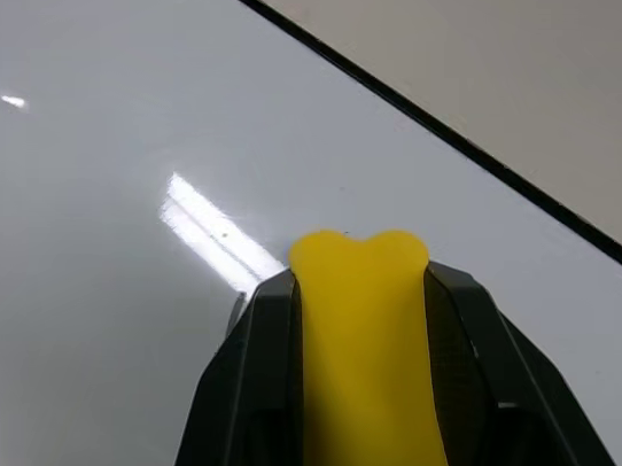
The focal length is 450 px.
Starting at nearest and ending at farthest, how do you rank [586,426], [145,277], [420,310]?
[586,426] → [420,310] → [145,277]

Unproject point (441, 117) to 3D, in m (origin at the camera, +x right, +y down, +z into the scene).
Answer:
(0.040, -0.036, 0.141)

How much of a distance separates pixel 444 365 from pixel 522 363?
16mm

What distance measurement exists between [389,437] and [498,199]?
75 millimetres

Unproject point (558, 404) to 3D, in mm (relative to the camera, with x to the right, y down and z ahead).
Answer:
(35, 24, 62)

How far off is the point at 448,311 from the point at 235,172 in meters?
0.085

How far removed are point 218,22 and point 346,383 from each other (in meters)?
0.127

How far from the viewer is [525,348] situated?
6.8cm

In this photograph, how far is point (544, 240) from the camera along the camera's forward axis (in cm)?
12.2

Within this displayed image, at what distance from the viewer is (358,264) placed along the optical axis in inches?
3.89

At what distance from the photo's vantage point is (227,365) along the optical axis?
2.68 inches

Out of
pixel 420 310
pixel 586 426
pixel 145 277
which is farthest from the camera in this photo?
pixel 145 277

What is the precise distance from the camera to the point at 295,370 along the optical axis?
2.86 inches

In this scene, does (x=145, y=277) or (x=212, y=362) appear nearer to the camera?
(x=212, y=362)

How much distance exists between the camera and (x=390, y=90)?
0.146 m

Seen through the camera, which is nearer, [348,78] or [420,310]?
[420,310]

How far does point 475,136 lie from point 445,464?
3.72 inches

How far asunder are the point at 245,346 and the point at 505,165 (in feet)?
0.328

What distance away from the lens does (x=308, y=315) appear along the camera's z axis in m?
0.094

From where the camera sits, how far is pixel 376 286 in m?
0.096

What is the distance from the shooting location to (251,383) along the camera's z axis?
6.4 cm

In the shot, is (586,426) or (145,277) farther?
(145,277)

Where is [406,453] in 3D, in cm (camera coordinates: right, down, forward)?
(1.8, 4.1, 8.3)
